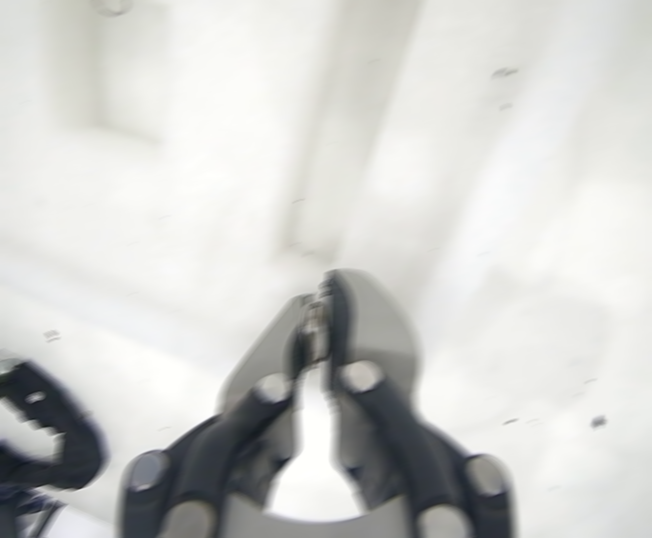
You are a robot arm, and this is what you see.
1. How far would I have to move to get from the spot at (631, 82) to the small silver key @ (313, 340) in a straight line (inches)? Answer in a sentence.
I'd say 5.5 inches.
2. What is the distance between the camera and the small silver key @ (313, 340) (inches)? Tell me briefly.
Close to 4.3 inches.
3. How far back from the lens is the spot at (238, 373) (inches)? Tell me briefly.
Looks like 3.7 inches.
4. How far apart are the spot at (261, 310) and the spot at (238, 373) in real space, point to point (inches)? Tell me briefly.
Just about 2.1 inches.
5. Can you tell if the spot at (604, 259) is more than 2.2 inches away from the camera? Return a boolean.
true
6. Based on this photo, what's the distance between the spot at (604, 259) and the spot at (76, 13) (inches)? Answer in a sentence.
It comes to 8.7 inches.
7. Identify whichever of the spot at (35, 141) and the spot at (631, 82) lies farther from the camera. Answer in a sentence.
It's the spot at (35, 141).
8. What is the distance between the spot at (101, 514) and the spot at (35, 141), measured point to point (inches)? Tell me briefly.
Close to 17.0 inches.
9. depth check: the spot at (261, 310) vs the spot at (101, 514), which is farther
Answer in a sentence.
That's the spot at (101, 514).
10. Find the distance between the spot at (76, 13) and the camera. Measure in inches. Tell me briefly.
Somewhere near 4.6 inches.
